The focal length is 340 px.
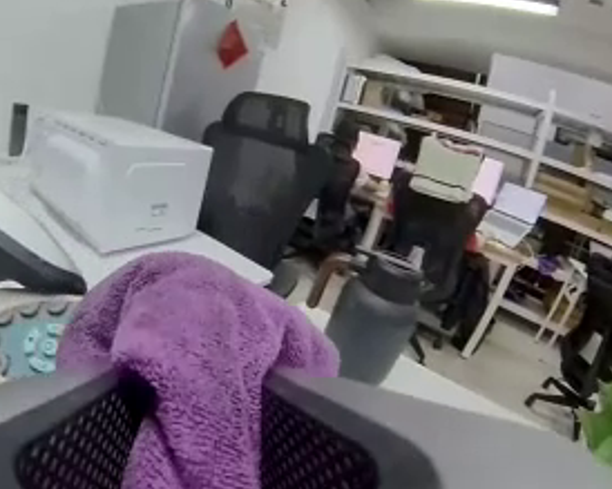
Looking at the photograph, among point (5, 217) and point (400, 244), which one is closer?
point (5, 217)

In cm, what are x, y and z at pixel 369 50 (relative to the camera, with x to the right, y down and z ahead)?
(86.9, -226.5, 374.3)

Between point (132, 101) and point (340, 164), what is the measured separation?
1.352 m

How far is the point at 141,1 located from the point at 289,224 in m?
1.282

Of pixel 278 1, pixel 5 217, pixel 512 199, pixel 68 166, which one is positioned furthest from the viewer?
pixel 512 199

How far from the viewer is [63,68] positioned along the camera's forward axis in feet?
3.428

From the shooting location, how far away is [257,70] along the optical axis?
55.60 inches

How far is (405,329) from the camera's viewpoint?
1.801 feet

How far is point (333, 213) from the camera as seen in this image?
7.642 ft

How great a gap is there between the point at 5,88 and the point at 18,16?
0.298 meters

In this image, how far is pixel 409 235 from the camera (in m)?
1.963

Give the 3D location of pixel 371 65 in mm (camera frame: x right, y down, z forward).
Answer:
(734, -1736, 3169)

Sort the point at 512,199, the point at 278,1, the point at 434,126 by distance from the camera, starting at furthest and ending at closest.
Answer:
the point at 434,126, the point at 512,199, the point at 278,1

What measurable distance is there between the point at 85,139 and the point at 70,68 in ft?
2.916

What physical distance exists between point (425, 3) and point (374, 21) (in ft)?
1.973

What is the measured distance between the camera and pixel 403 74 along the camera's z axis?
9.935 ft

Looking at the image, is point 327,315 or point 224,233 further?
point 224,233

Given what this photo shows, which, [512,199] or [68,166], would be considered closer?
[68,166]

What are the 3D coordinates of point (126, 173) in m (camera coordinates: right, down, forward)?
(-0.353, -0.137, 0.593)

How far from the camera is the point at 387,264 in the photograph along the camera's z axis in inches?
21.60

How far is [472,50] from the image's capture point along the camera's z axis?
11.271ft

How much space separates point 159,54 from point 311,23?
5.505 ft

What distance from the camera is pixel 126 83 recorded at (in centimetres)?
114.3
